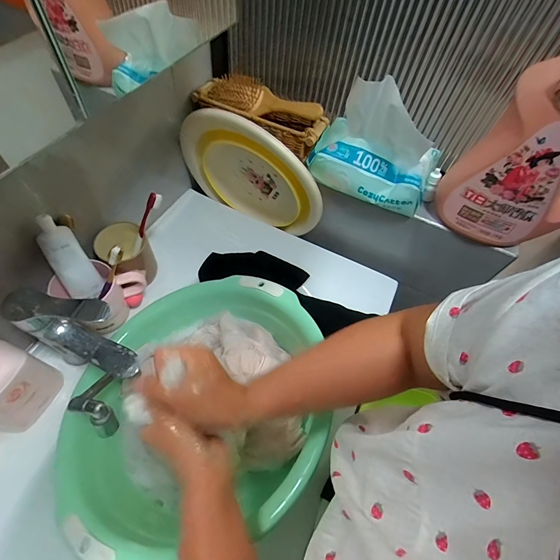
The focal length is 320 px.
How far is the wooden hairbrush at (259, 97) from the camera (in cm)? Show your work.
Edges: (213, 79), (317, 119)
Actual size across the line of sight ≈ 19.6 cm
Size in pixels = √((317 - 213)² + (119 - 79)²) = 111 px
Distance = focal length × actual size / size in pixels = 320 × 19.6 / 111 = 56.5 cm
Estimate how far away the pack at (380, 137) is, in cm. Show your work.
Edges: (390, 76), (344, 194)
Actual size across the line of sight ≈ 20.2 cm
Size in pixels = √((390 - 344)² + (194 - 76)²) = 127 px
Distance = focal length × actual size / size in pixels = 320 × 20.2 / 127 = 50.9 cm
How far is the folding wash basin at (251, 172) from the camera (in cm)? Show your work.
Edges: (179, 137), (323, 205)
Actual size across the line of sight ≈ 30.0 cm
Size in pixels = √((323 - 179)² + (205 - 137)²) = 159 px
Distance = focal length × actual size / size in pixels = 320 × 30.0 / 159 = 60.4 cm
